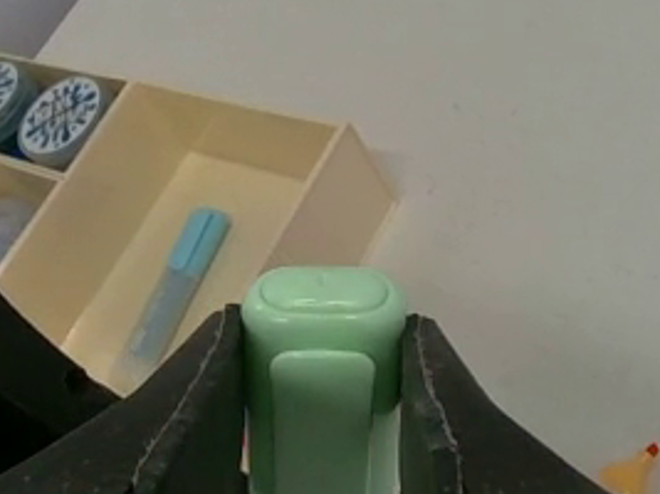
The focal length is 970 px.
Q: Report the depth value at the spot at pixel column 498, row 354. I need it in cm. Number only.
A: 47.5
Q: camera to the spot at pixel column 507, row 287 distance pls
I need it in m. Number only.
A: 0.492
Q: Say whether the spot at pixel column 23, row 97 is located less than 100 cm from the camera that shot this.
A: yes
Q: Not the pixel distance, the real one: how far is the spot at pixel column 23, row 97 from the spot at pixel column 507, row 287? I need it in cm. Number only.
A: 34.7
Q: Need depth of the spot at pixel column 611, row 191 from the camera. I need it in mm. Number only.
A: 496
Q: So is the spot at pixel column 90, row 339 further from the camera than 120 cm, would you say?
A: no
